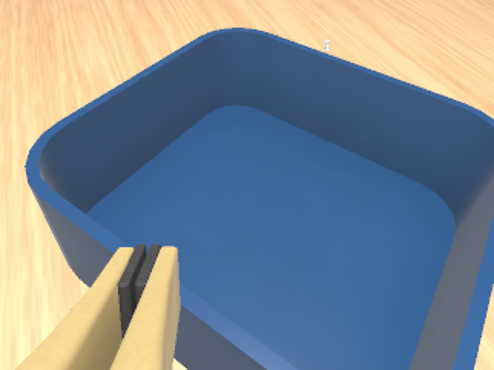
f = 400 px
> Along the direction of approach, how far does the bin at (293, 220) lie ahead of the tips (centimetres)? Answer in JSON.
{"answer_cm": 14.0}
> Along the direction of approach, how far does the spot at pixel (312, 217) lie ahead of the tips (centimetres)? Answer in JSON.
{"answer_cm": 14.3}
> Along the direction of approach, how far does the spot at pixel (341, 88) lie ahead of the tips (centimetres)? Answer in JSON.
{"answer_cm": 18.0}
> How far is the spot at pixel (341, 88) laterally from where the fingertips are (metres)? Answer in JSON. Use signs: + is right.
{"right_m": 0.086}
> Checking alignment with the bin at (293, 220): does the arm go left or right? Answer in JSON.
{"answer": "right"}
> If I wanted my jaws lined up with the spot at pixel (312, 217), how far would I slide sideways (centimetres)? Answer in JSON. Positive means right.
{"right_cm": 6.4}
